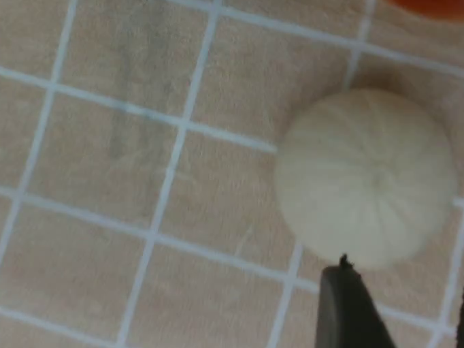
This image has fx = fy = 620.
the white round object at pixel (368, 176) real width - 5.5 cm
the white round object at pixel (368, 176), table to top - 2.9 cm
